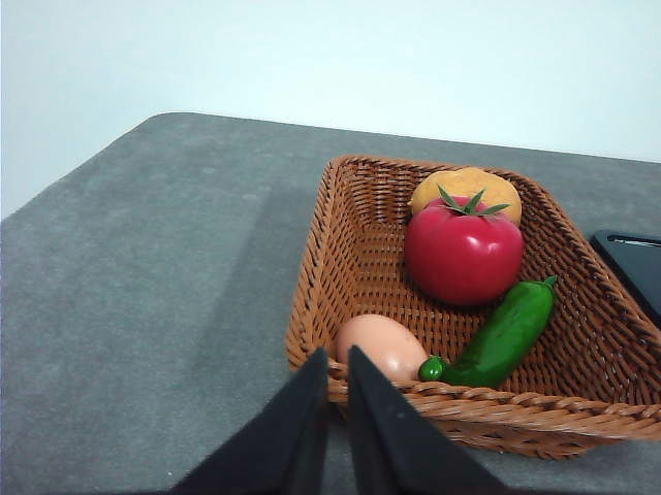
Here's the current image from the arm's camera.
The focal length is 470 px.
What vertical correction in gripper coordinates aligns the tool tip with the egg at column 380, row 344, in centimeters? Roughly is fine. down: 6
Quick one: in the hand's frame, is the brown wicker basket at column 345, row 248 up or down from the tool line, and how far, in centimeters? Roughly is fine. down: 5
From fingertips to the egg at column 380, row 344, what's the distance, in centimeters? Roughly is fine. 13
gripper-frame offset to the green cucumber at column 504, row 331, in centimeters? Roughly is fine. right: 10, down: 7, forward: 14
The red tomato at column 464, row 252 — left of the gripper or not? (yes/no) No.
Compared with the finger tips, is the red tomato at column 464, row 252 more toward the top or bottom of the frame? Top.
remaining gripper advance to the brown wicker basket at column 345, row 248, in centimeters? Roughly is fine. 22
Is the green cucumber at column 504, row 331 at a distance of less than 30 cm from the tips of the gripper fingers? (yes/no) Yes.
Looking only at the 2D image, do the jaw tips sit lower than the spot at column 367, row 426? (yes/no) No.
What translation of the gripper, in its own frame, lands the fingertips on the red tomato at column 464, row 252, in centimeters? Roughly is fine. right: 8, down: 4, forward: 18
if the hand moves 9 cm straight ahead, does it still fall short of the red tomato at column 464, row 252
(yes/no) Yes.
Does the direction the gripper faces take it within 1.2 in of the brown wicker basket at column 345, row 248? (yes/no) No.
